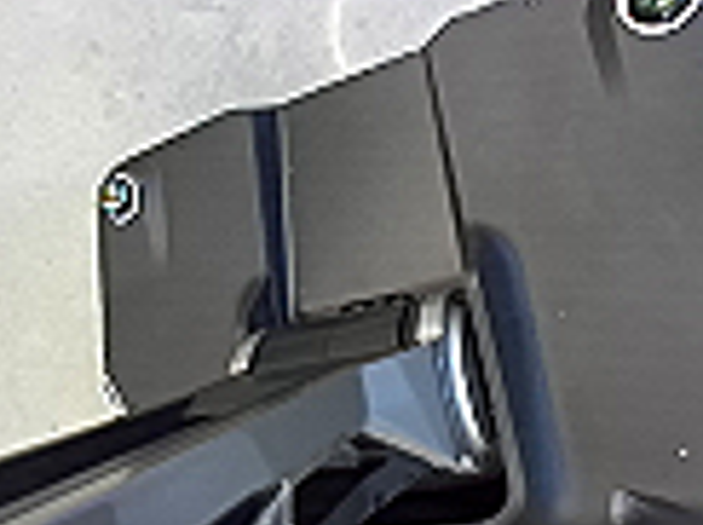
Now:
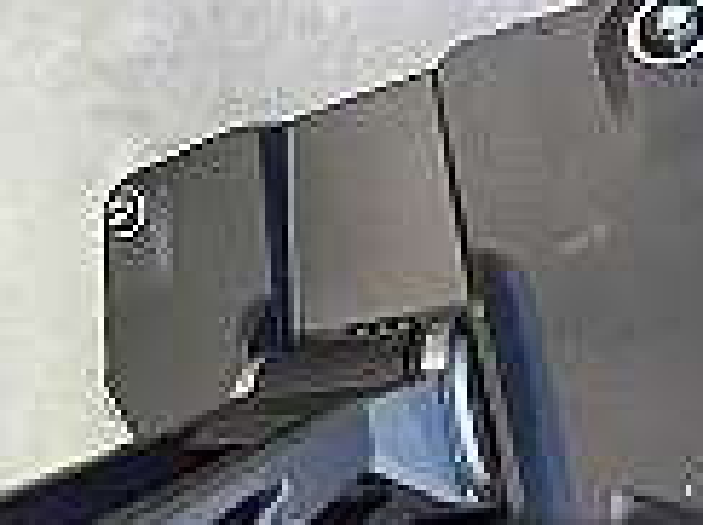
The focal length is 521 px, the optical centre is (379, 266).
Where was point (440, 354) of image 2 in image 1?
[435, 325]
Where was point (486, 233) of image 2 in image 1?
[480, 207]
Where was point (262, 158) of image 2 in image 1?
[256, 141]
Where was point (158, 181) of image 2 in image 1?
[152, 168]
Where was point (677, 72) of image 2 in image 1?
[666, 39]
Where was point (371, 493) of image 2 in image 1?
[366, 458]
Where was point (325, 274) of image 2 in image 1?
[320, 254]
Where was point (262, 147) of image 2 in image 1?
[255, 130]
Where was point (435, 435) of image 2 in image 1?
[429, 400]
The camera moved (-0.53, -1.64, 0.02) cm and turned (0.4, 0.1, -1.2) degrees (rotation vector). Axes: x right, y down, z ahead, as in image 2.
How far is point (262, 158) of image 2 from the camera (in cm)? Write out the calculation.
In image 1: (256, 141)
Lens distortion: small
With the camera's turn undone = (256, 141) rotated by (-0.4, -0.1, 1.2) degrees = (258, 142)
Parallax in y = 142 - 158 = -16 px
Pixels from centre = 142 - 266 = -124 px
Depth = (focal length × move down - pixels from centre × move ahead) / parallax = (521 × (-1.64) - (-124) × 0.02) / (-16) = (-854.44 - (-2.48)) / (-16) = -851.96 / (-16) = 53.2 cm
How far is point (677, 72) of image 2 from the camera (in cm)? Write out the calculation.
In image 1: (666, 39)
Lens distortion: small
With the camera's turn undone = (666, 39) rotated by (-0.4, -0.1, 1.2) degrees = (669, 50)
Parallax in y = 50 - 72 = -22 px
Pixels from centre = 50 - 266 = -216 px
Depth = (focal length × move down - pixels from centre × move ahead) / parallax = (521 × (-1.64) - (-216) × 0.02) / (-22) = (-854.44 - (-4.32)) / (-22) = -850.12 / (-22) = 38.6 cm
